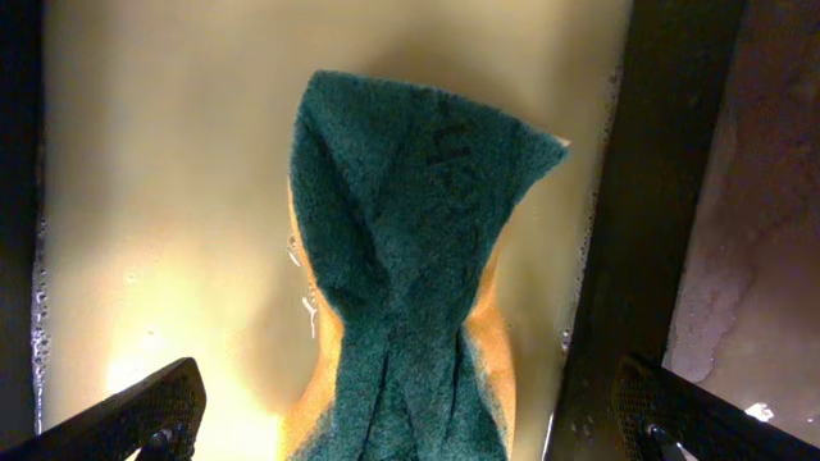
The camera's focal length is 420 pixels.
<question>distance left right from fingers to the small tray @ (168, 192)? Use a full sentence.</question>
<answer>Measured left/right from the fingertips, the small tray @ (168, 192) sits 0.077 metres left.</answer>
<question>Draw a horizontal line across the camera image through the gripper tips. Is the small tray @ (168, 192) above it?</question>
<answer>Yes.</answer>
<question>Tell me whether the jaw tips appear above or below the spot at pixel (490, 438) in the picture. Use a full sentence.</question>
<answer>The jaw tips appear above the spot at pixel (490, 438) in the picture.</answer>
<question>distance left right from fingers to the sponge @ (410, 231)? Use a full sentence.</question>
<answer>Measured left/right from the fingertips, the sponge @ (410, 231) sits 0.001 metres right.</answer>
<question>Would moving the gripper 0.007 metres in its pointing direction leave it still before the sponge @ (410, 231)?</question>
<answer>yes</answer>
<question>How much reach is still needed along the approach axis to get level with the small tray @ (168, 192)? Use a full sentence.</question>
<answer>Depth-wise, along the approach, the small tray @ (168, 192) lies in front of the fingers by 0.054 metres.</answer>
